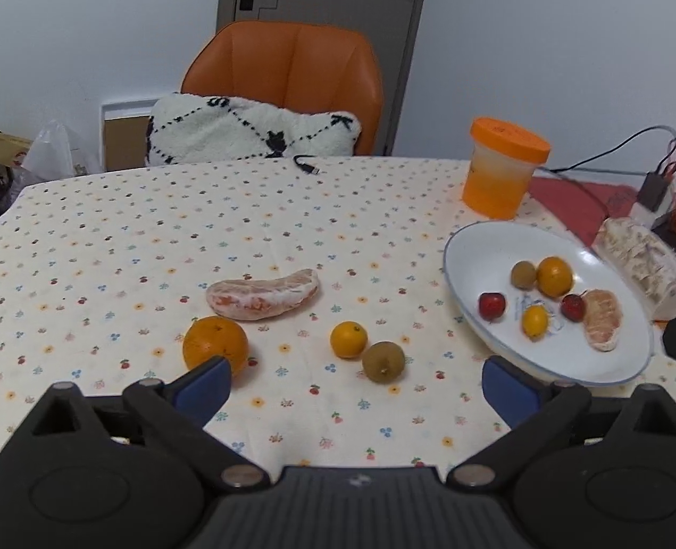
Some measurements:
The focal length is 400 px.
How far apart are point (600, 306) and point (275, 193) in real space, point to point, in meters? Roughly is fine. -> 0.36 metres
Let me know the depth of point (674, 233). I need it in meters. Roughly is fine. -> 0.56 metres
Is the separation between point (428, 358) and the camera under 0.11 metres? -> no
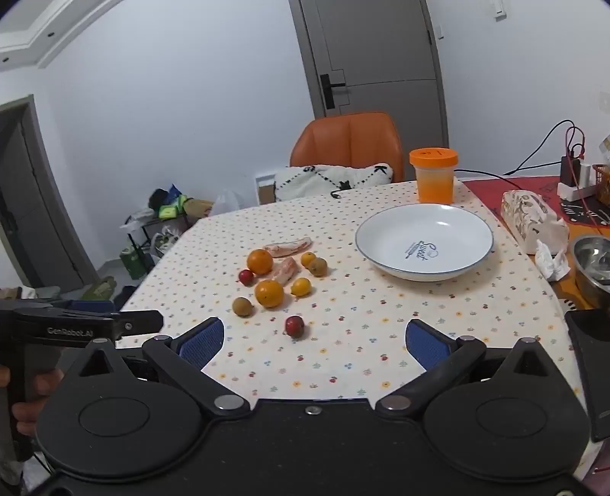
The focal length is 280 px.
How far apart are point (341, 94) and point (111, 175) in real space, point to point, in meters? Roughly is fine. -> 1.96 metres
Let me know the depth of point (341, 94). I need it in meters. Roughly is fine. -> 1.60 metres
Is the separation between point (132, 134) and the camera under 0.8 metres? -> no
